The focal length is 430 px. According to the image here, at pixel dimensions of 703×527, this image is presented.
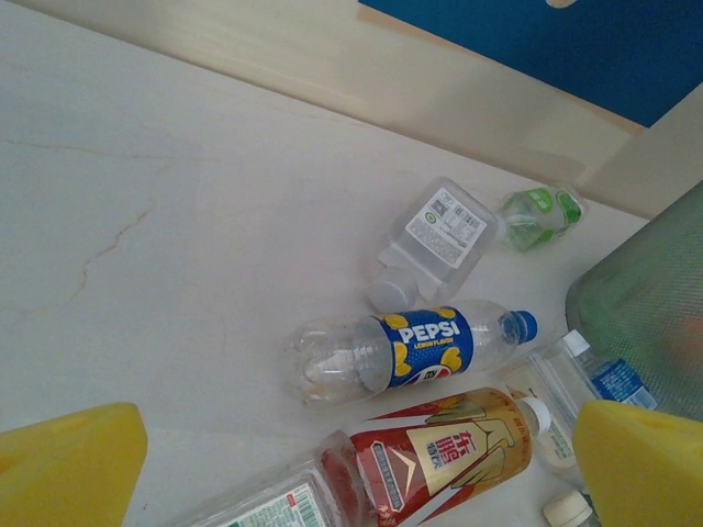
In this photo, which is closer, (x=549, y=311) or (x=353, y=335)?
(x=353, y=335)

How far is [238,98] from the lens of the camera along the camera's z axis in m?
0.478

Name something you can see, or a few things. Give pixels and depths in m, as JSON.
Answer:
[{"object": "red-and-gold-labelled bottle", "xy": [439, 456], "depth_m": 0.266}, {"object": "blue-labelled Pepsi bottle", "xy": [423, 346], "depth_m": 0.316}]

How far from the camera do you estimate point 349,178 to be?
1.562 ft

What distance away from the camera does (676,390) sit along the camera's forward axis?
0.366 meters

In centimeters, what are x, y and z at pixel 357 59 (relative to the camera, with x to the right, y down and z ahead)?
(0.6, -23.0, 48.6)

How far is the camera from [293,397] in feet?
1.046

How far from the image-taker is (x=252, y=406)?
30.4 cm

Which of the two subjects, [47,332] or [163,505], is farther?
[47,332]

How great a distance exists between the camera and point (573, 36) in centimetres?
46.5

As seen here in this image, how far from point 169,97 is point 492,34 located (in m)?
0.348

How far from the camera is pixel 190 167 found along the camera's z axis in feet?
1.314

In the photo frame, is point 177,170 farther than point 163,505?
Yes

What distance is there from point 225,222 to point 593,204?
55.7 cm

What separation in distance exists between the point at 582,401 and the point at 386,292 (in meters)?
0.186

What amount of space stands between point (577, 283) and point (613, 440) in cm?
48.2

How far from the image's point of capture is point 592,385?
37.4 centimetres

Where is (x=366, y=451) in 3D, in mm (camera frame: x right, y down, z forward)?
(8, 110, 251)
